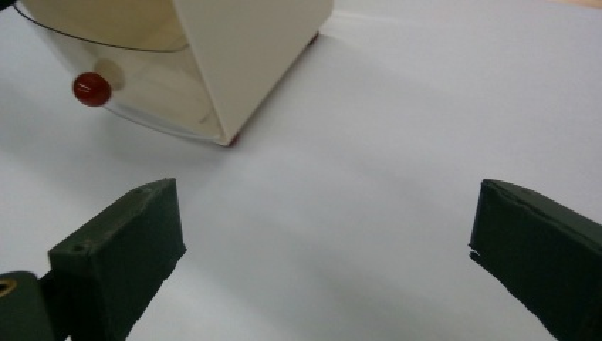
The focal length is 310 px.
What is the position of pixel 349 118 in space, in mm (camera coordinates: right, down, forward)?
(33, -35, 207)

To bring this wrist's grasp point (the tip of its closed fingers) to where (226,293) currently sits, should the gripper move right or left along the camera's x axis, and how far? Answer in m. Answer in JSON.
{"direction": "left", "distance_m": 0.045}

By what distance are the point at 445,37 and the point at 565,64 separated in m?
0.084

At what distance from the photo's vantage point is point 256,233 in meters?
0.166

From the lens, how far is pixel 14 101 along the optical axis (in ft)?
0.838

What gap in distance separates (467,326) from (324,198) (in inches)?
3.50

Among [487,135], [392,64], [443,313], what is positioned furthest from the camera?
[392,64]

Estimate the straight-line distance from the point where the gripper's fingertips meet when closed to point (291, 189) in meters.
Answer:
0.069

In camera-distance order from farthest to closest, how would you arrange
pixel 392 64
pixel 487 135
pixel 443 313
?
pixel 392 64 > pixel 487 135 > pixel 443 313

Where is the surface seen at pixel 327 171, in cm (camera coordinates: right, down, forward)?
(1.6, 0.1, 18.5)

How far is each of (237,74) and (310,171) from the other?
0.226 feet

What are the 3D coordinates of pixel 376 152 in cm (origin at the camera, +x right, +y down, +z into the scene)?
(4.7, -1.1, 18.9)

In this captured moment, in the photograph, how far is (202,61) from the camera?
14.4cm

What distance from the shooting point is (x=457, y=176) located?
0.571 ft

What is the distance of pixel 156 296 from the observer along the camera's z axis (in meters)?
0.152

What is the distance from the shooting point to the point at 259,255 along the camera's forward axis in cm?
15.9

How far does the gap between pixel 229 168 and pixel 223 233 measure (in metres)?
0.044

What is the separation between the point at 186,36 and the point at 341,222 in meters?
0.116

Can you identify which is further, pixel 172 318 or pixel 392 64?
pixel 392 64

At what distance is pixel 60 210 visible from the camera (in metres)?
0.187

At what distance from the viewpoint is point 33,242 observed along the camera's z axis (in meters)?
0.176

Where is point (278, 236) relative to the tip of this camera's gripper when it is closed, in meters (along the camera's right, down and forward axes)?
(-0.020, 0.029, 0.052)

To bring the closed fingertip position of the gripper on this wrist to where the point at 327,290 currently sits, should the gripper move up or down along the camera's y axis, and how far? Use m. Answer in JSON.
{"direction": "down", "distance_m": 0.050}

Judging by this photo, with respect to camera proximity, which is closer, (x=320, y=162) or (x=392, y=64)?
(x=320, y=162)

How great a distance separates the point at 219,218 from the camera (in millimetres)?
174

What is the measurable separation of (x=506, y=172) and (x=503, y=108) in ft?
0.171

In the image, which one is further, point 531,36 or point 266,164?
point 531,36
